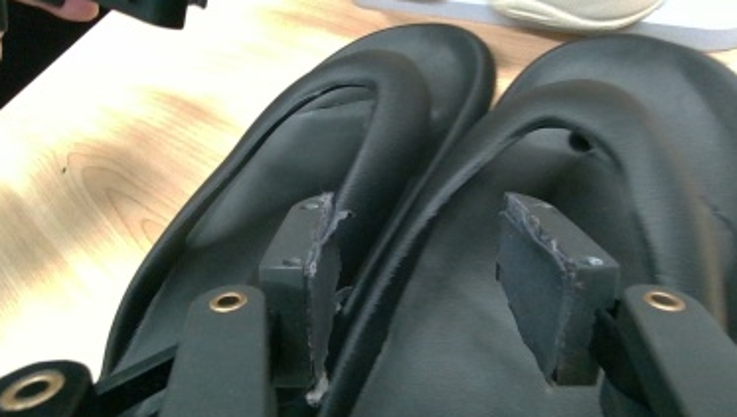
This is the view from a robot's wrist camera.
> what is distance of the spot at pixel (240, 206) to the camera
0.190 meters, roughly.
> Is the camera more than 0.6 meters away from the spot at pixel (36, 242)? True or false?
False
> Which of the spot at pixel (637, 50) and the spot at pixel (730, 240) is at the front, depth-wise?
Closer: the spot at pixel (730, 240)
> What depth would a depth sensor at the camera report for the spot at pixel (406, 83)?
Maybe 0.165 meters.
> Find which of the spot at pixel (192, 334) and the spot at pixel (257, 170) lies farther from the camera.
My answer is the spot at pixel (257, 170).
